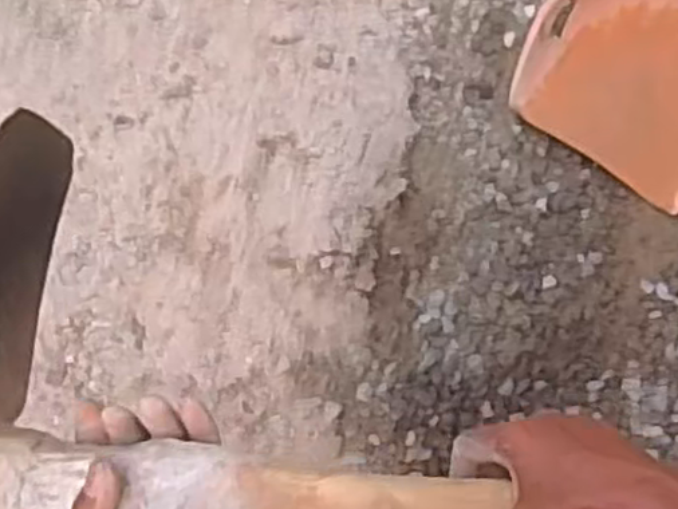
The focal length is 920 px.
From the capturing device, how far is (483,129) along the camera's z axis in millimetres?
1551

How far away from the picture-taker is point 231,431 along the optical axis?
1.365 m

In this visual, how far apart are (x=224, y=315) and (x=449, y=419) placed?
0.390 metres

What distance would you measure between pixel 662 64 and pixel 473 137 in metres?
0.363

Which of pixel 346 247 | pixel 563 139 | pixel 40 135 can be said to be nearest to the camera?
pixel 40 135

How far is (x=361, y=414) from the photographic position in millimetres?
1404

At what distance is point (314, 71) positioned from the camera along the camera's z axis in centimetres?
146.2

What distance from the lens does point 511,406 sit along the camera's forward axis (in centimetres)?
146.6

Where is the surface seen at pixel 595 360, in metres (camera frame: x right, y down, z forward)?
(0.416, 0.172, 1.450)

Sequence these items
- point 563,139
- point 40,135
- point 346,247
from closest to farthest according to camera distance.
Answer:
point 40,135, point 346,247, point 563,139

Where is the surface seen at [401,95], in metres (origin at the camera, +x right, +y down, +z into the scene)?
(0.100, -0.251, 1.470)

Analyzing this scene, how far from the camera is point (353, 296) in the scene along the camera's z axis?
1.370 meters

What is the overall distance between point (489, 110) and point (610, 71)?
228mm

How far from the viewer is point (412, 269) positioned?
1415 millimetres

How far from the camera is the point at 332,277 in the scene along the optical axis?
53.62 inches

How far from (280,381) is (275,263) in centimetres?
17.5

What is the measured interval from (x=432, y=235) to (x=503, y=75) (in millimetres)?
327

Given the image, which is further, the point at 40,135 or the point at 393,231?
the point at 393,231

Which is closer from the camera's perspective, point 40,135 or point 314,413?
point 40,135

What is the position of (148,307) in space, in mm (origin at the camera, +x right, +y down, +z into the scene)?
(-281, 80, 1388)

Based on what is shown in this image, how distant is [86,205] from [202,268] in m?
0.198

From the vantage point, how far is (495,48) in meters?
1.565

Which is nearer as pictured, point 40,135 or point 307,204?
point 40,135
